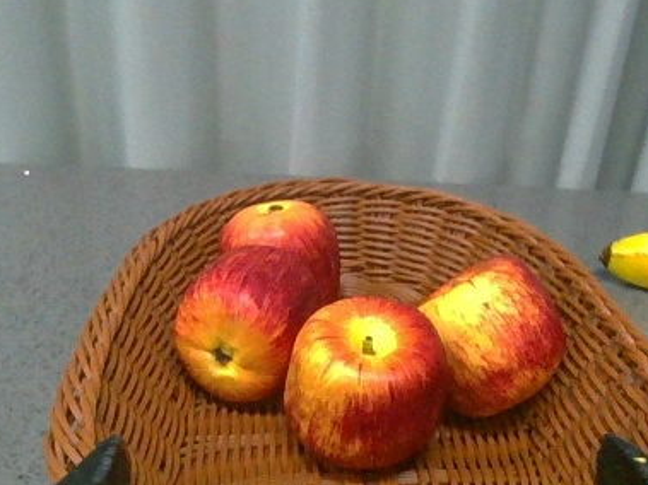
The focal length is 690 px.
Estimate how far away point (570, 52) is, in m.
0.614
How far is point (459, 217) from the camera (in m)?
0.420
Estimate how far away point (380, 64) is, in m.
0.636
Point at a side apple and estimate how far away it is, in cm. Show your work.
Pixel: (245, 306)
Edge pixels: (207, 390), (277, 249)
Apparent span = √((277 - 207)² + (390 - 249)²) = 157 px
Actual span ≈ 7.4 cm
Depth = focal length · actual span / apparent span = 690 · 7.4 / 157 = 32.5 cm
